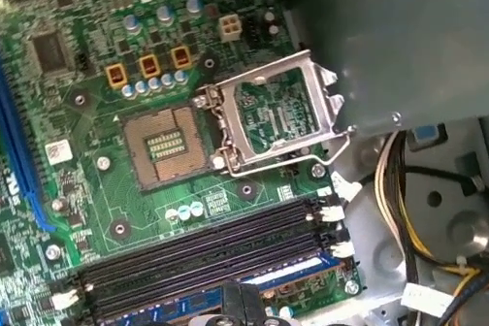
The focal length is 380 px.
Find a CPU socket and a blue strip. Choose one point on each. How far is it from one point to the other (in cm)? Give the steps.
CPU socket: at (166, 146), depth: about 21.7 cm
Blue strip: at (184, 307), depth: about 20.2 cm
Offset in the image plane: about 8.7 cm
Depth offset = 21.7 - 20.2 = 1.5 cm
Distance = sqrt(offset in the image plane^2 + depth offset^2) = sqrt(8.7^2 + 1.5^2) = 8.8 cm
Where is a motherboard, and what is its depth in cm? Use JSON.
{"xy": [0, 232], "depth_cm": 21.1}
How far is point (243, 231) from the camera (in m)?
0.216
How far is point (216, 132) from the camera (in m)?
0.219
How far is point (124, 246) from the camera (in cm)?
21.7
